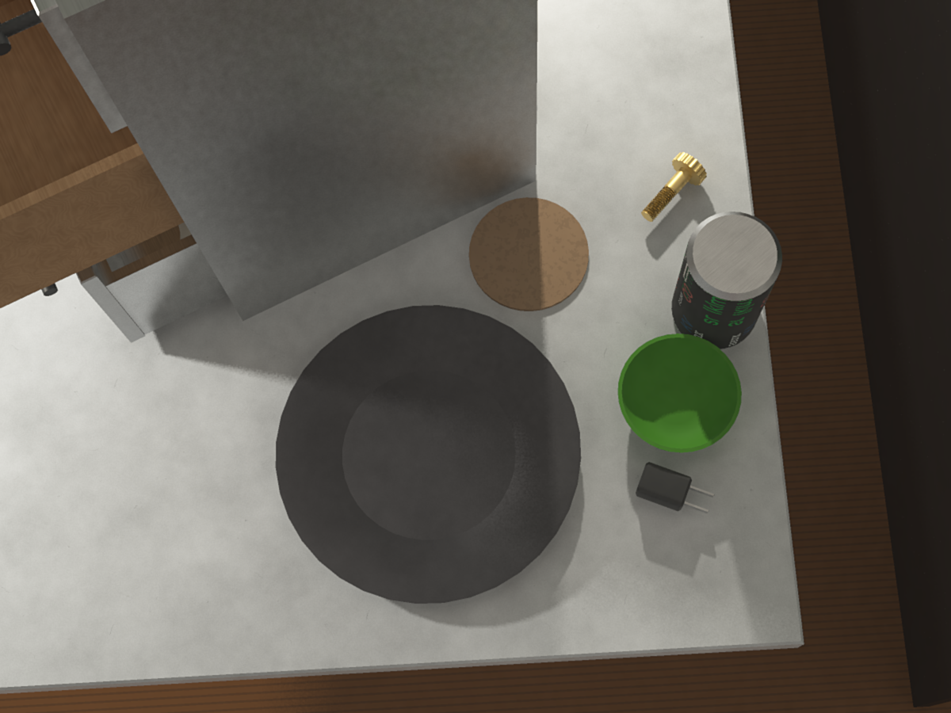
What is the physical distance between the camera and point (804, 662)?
72.86 inches

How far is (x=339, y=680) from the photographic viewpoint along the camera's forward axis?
186.4 centimetres

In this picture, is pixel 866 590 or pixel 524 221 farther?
pixel 866 590

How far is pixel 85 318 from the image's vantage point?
1.160m

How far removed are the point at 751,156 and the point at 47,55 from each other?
3.994ft

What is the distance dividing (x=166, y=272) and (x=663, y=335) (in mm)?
366

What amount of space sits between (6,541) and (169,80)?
1.509ft

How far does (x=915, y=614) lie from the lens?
70.60 inches

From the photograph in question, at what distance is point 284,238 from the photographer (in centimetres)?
105.3

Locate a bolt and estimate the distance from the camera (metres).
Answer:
(682,176), 1.155 metres

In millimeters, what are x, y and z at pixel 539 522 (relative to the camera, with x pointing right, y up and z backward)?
(47, -121, -1087)

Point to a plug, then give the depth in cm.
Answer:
(666, 487), 108.1 cm

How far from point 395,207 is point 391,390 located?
0.458 feet

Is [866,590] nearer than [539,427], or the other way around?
[539,427]

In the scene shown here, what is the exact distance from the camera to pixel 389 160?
1020mm

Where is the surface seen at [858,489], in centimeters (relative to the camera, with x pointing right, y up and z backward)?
(49.2, -17.0, -191.1)

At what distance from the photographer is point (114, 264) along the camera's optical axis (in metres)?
1.080

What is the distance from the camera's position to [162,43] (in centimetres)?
76.8
